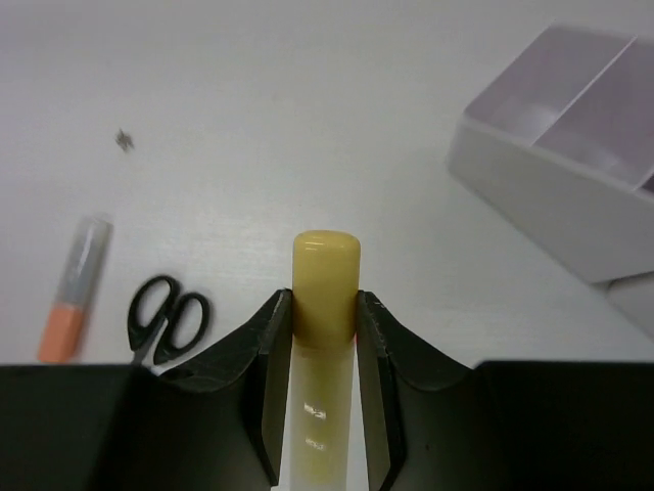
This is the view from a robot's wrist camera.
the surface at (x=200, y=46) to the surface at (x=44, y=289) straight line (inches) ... 10
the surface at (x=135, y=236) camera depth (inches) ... 13
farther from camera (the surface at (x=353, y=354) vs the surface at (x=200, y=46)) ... surface at (x=200, y=46)
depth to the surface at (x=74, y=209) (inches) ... 13
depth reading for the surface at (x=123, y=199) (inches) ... 13
